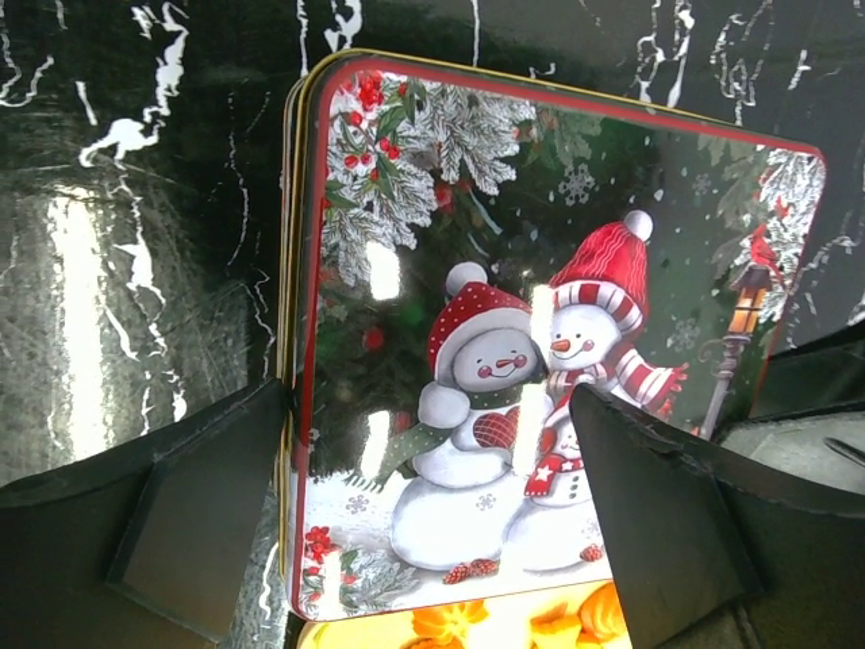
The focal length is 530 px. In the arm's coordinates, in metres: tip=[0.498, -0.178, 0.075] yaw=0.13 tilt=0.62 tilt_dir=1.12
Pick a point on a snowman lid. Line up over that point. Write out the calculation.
Snowman lid: at (479, 310)
Going straight down, the gripper lands at: (427, 397)
Offset right in the picture ≈ 0.015 m
Offset up in the picture ≈ 0.024 m
Picture right, in the arm's axes = (cos(yaw), sin(yaw)) = (cos(0.13), sin(0.13)) = (0.992, 0.130)
Picture up, in the arm's axes = (-sin(yaw), cos(yaw)) = (-0.130, 0.992)
Move = offset right × picture right + offset up × picture up = 0.015 × (0.992, 0.130) + 0.024 × (-0.130, 0.992) = (0.012, 0.026) m
New position = tip + move = (0.498, -0.178) + (0.012, 0.026) = (0.510, -0.152) m
Distance to move = √(0.012² + 0.026²) = 0.029 m
Lined up before the move (within 0.02 m)? 0.029 ≥ 0.02, so no
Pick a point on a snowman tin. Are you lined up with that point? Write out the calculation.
Snowman tin: at (503, 242)
Going straight down, the gripper lands at: (427, 397)
Offset right in the picture ≈ 0.022 m
Offset up in the picture ≈ 0.043 m
Picture right, in the arm's axes = (cos(yaw), sin(yaw)) = (cos(0.13), sin(0.13)) = (0.992, 0.130)
Picture up, in the arm's axes = (-sin(yaw), cos(yaw)) = (-0.130, 0.992)
Move = offset right × picture right + offset up × picture up = 0.022 × (0.992, 0.130) + 0.043 × (-0.130, 0.992) = (0.016, 0.046) m
New position = tip + move = (0.498, -0.178) + (0.016, 0.046) = (0.514, -0.132) m
Distance to move = √(0.016² + 0.046²) = 0.049 m
Lined up (within 0.02 m)? 0.049 ≥ 0.02, so no
